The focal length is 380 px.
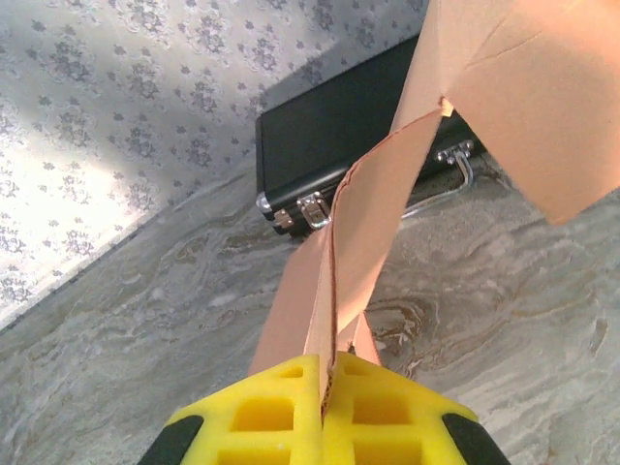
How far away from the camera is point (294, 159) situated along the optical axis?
0.401 metres

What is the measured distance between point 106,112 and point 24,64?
0.326ft

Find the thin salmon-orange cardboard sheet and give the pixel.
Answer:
(363,228)

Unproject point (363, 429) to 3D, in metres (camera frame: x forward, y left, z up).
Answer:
(0.059, -0.008, -0.030)

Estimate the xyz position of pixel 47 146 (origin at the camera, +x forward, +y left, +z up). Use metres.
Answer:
(0.512, 0.363, 0.118)

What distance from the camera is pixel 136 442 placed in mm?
329

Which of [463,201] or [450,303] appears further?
[463,201]

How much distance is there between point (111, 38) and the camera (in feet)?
1.611

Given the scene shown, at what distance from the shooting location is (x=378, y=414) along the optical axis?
7.1 cm

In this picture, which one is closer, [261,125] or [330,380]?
[330,380]

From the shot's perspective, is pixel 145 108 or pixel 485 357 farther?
pixel 145 108

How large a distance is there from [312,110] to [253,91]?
0.190 m

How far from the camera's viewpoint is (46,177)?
1.728 feet

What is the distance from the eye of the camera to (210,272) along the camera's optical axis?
1.457 feet

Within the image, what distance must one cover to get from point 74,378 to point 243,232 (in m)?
0.251

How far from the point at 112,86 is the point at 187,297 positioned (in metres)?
0.315

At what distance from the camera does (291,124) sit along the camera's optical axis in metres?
0.457

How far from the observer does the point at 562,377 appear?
225 millimetres
